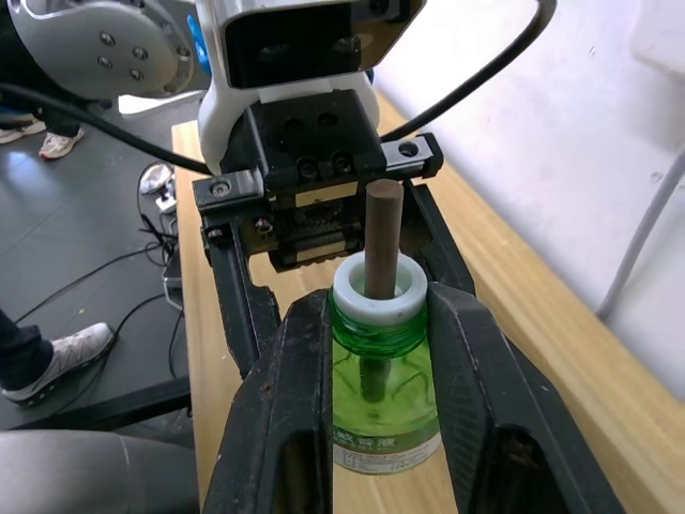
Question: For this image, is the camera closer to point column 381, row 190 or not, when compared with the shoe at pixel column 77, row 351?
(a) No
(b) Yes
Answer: b

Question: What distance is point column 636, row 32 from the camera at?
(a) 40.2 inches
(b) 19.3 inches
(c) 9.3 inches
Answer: c

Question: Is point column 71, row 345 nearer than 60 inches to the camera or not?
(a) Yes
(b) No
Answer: a

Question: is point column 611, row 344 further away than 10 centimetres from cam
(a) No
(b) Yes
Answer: b

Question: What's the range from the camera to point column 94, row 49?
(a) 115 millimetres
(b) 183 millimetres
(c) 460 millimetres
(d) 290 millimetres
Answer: b

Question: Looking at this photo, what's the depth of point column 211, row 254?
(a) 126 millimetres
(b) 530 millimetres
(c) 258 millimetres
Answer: a

